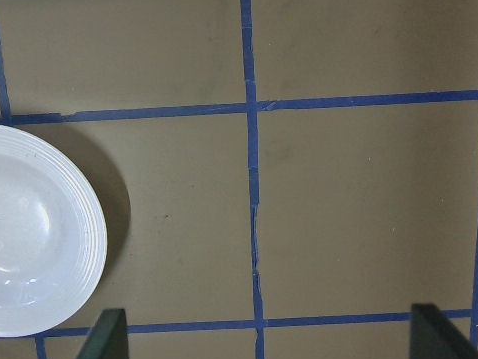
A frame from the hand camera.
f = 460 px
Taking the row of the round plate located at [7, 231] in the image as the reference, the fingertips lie below it.
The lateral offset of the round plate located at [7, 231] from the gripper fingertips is 0.245 metres left.
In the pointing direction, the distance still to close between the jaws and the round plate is 0.316 metres.
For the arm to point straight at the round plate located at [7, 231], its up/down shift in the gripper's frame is 0.057 metres down.
